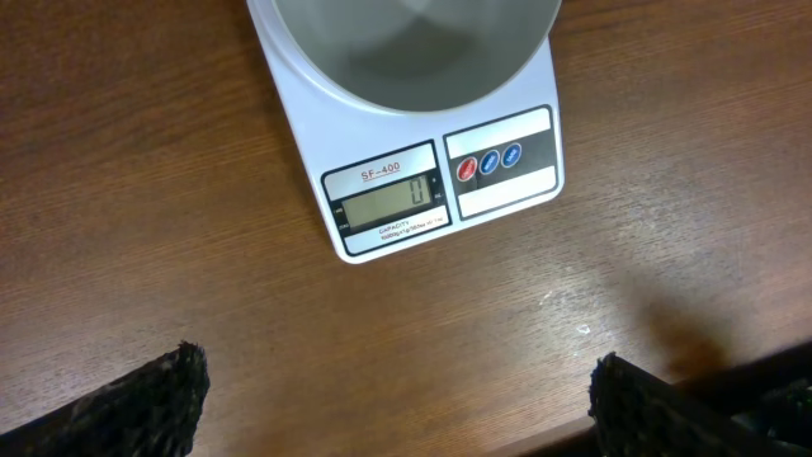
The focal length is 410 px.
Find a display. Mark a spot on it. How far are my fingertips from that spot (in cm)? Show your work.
Where the fingertips would meet: at (403, 375), depth ≈ 9.5 cm
Display: at (401, 197), depth ≈ 24.6 cm
Ahead = object depth - fingertip depth = 24.6 - 9.5 = 15.1 cm
Right of the fingertips ≈ -0.2 cm
Down from the fingertips ≈ -5.3 cm
Total distance = √(ahead² + right² + down²) = √(15.1² + (-0.2)² + (-5.3)²) = 16.0 cm
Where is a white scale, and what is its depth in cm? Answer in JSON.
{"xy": [415, 78], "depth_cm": 20.2}
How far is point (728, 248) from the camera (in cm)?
32.4
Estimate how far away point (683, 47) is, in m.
0.27
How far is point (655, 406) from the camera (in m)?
0.07
